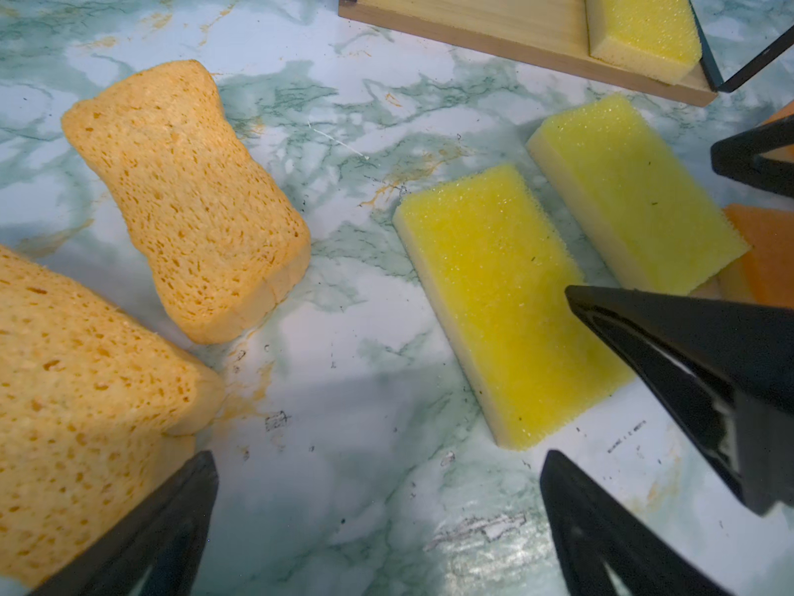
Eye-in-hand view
**For the fingertips to meet the bright yellow rectangular sponge located at (496,267), what sideways, vertical and forward/back shift is required? A rough figure will do.**
right 58 millimeters, then up 20 millimeters, then forward 82 millimeters

**How far across, left or right, is the placed yellow sponge located at (642,34) from the jaws? A rough figure will do.**
right 183 millimeters

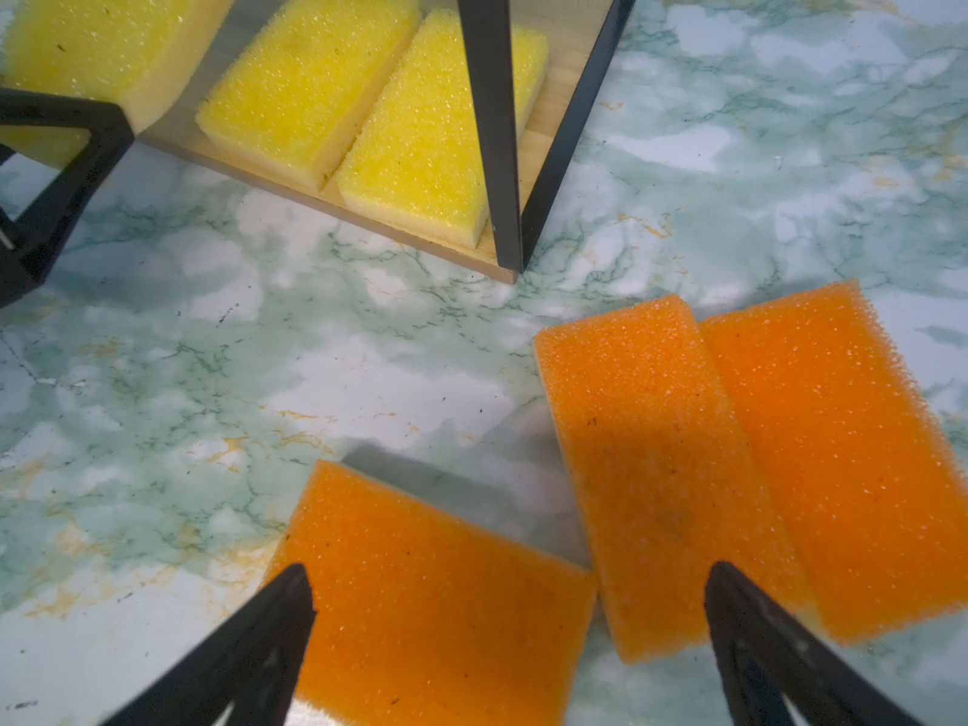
**For the fingertips to meet the orange rectangular foam sponge located at (452,616), what sideways, vertical and forward/back shift is required? A rough figure will do.**
left 18 millimeters, then down 55 millimeters, then forward 27 millimeters

